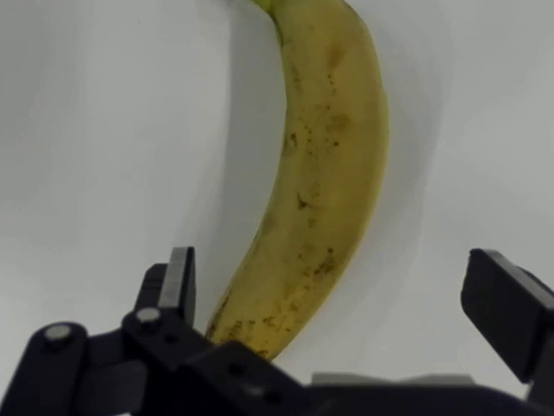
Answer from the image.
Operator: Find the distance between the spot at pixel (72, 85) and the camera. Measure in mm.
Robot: 214 mm.
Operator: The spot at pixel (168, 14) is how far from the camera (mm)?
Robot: 204 mm.
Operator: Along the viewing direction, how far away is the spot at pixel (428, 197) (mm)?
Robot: 217 mm.
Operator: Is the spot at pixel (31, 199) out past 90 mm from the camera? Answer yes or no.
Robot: Yes.
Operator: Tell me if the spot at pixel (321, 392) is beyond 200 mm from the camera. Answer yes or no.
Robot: No.
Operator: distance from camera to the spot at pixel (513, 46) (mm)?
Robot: 201 mm.
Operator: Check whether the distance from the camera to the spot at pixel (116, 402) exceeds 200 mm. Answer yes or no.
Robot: No.
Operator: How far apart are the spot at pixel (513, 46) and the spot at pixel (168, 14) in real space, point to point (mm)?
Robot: 138 mm.
